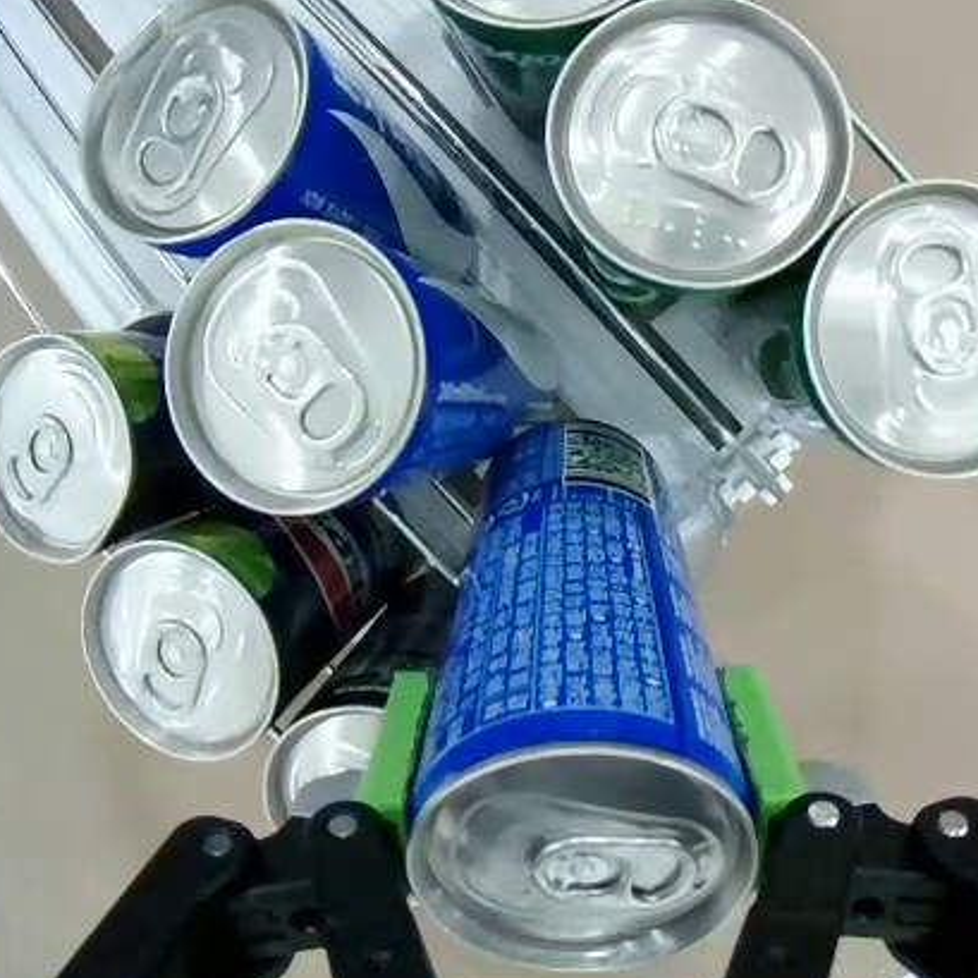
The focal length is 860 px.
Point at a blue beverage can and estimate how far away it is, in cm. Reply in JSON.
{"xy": [582, 833], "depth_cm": 10.4}
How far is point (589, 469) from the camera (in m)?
0.18
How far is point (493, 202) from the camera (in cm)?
27.5
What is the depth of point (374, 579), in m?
0.22
